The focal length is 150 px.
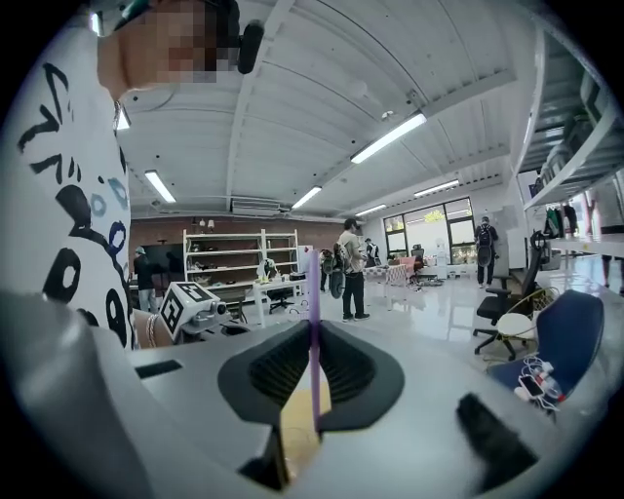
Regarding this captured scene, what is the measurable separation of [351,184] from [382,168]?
963mm

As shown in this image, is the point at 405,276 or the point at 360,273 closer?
the point at 360,273

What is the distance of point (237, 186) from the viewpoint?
312.7cm

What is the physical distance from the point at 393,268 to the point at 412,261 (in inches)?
93.87

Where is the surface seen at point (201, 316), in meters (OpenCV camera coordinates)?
(-0.171, 0.103, 0.178)

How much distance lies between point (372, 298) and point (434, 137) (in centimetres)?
372.9

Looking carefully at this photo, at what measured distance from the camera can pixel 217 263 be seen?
3.673 m

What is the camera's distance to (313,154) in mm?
2455

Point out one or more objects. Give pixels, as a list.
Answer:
- straw (313, 321)

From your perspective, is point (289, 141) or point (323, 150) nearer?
point (289, 141)

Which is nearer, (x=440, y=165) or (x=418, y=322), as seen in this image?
(x=418, y=322)

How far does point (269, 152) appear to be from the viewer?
2.241 metres

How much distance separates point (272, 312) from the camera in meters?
3.053

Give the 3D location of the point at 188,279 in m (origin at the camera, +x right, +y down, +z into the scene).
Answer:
(-3.187, 0.783, 3.010)

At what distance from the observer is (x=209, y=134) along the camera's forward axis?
1.518 meters

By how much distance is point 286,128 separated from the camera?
176.3 cm

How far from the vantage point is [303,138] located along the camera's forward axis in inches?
79.64

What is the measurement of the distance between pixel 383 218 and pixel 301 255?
3.499 metres
